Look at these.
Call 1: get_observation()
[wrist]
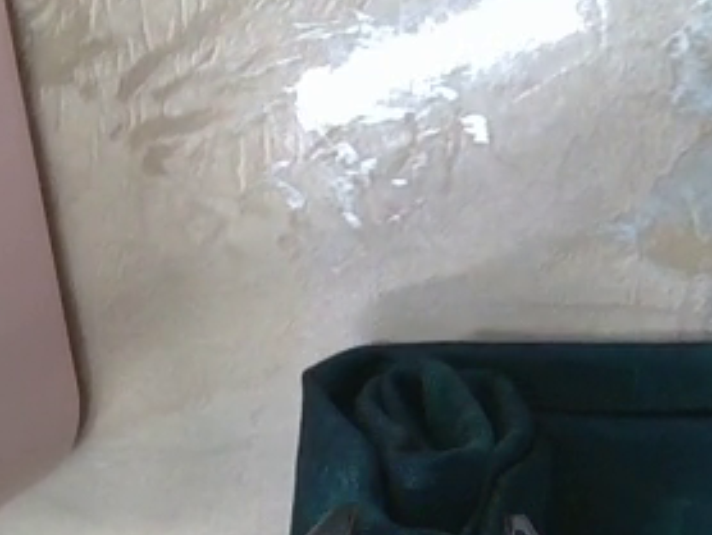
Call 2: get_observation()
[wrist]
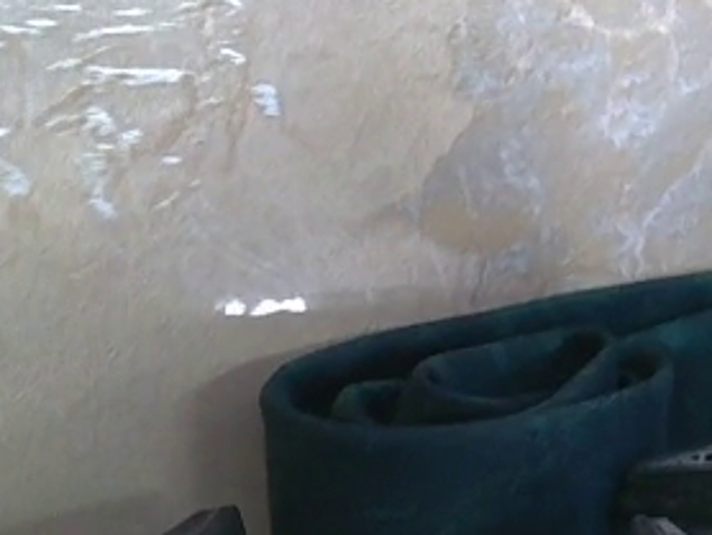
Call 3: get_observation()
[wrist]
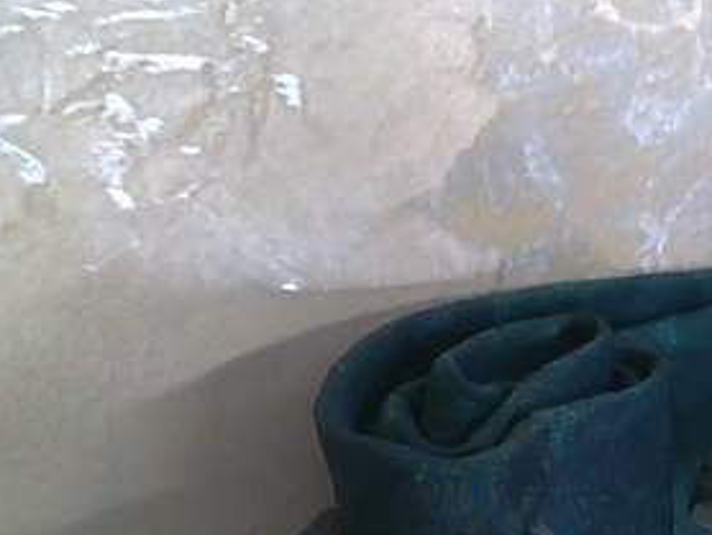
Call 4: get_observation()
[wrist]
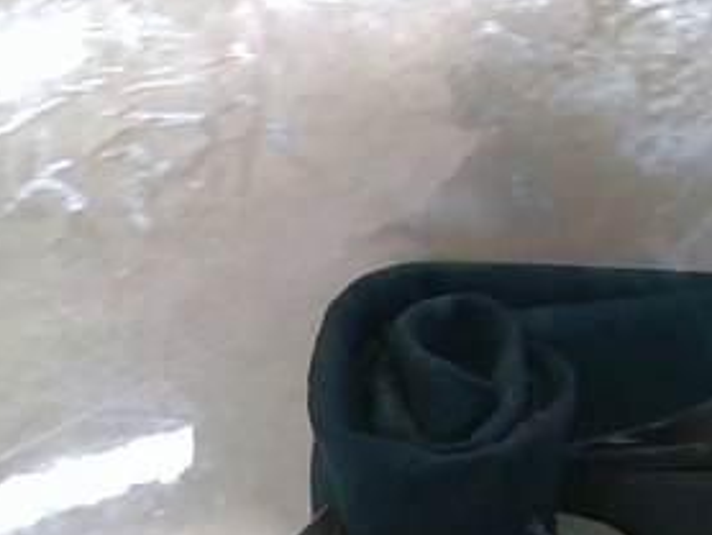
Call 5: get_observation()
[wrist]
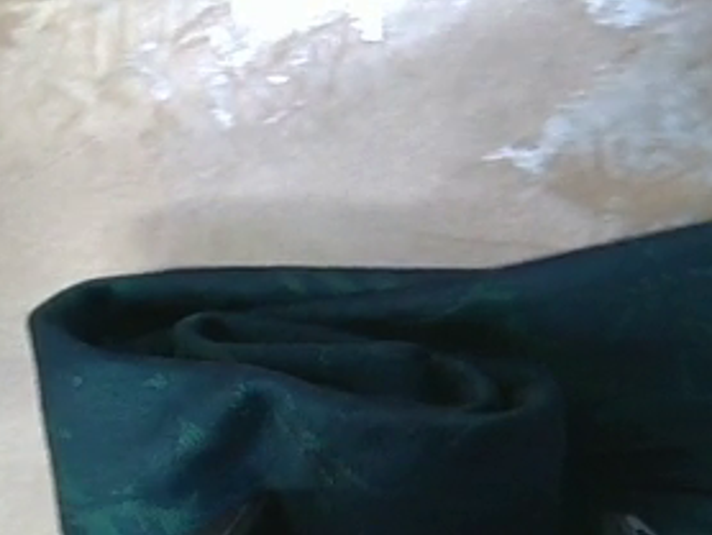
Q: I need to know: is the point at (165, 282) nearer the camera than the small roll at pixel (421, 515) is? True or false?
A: False
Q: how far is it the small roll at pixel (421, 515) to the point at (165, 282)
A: They're about 64 millimeters apart.
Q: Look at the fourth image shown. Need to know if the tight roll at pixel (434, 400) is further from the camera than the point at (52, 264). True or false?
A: False
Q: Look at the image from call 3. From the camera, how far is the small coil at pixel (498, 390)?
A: Somewhere near 139 millimeters.
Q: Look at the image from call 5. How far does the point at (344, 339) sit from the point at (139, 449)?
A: The distance is about 33 millimeters.
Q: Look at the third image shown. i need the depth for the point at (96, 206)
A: Roughly 149 millimeters.
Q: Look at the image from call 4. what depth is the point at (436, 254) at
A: About 203 millimeters.
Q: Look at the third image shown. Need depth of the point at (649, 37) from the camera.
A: Roughly 191 millimeters from the viewpoint.
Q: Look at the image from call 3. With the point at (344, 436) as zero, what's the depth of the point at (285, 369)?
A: Roughly 45 millimeters farther from the camera.
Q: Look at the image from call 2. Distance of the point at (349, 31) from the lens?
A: It's roughly 169 millimeters from the lens.
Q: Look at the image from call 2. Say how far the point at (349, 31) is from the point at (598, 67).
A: 53 millimeters or so.
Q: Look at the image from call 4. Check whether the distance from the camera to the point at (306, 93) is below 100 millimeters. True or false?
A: False
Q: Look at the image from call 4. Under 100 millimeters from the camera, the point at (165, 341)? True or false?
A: False
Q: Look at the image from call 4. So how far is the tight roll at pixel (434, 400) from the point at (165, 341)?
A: About 82 millimeters, straight-line.
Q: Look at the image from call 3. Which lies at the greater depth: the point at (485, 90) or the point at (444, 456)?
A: The point at (485, 90) is the more distant one.
